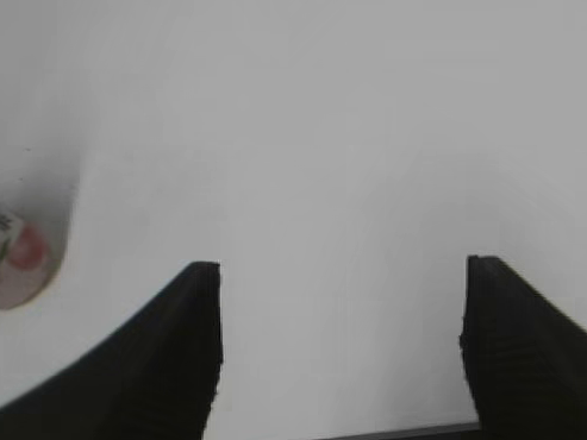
How far forward until the jaws are level with the bottle at column 6, row 250? Roughly is fine. Say it as you would aloud.
Answer:
Twenty-three centimetres.
Find the left/right offset of the bottle at column 6, row 250 relative to the tips of the gripper. Roughly is fine. Say it as you would aloud.
Answer:
Left twenty-one centimetres.
